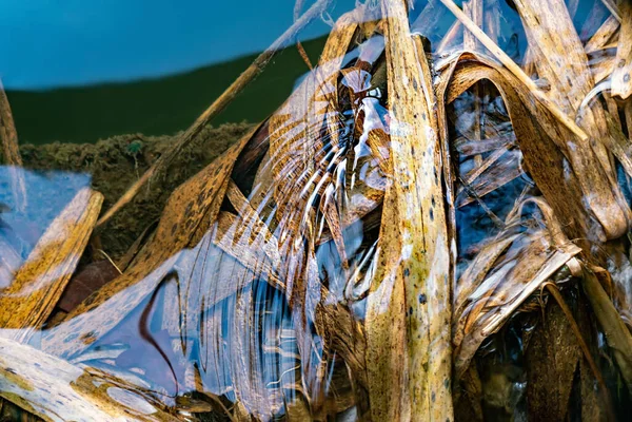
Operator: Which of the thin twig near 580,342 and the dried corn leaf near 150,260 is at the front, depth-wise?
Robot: the thin twig
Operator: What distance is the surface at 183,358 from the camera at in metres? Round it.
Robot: approximately 0.45 meters
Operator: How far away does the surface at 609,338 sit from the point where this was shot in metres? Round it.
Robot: approximately 0.41 meters
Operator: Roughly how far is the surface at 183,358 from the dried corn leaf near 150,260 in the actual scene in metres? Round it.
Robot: approximately 0.07 meters
